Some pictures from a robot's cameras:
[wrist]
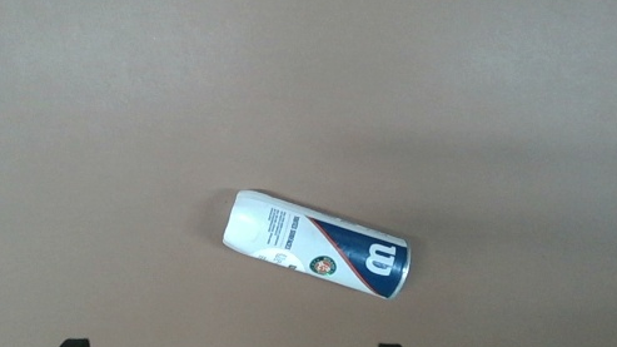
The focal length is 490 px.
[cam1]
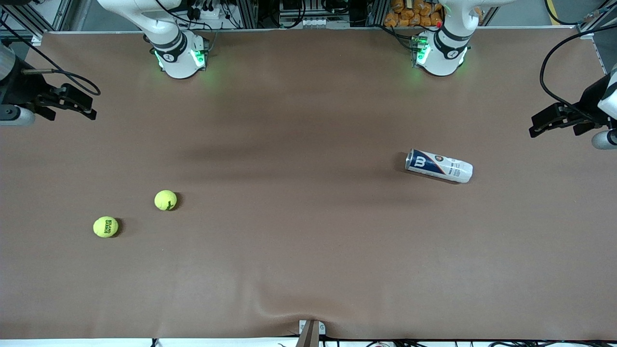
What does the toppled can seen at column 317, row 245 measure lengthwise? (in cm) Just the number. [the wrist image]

21.4

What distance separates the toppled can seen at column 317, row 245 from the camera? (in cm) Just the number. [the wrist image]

54.5

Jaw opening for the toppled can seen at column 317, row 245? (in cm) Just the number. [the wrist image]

7.2

